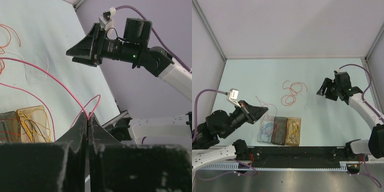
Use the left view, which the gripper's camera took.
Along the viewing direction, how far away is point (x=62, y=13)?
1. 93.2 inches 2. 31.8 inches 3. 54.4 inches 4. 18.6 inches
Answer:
2.
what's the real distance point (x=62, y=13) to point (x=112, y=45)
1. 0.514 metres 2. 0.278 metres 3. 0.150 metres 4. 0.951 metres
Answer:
1.
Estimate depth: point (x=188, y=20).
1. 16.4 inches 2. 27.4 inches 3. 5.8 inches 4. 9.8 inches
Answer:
2.
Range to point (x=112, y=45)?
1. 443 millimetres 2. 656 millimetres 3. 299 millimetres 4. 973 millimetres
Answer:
1.
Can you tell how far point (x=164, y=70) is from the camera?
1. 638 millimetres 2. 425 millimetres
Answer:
2.
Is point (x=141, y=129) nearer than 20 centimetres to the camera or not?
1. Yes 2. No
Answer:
2.
